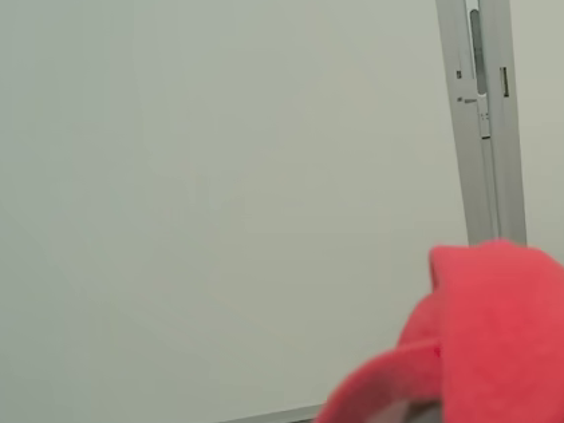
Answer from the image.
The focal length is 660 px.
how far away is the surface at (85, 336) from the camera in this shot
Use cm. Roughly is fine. around 93 cm
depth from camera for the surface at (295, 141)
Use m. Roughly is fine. around 0.82 m
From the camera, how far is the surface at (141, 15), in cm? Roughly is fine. around 80 cm
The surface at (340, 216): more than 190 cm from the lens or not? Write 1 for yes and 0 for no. 0
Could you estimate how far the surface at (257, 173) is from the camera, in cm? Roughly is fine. around 83 cm
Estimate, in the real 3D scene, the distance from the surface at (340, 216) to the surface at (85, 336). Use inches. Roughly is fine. around 14 in
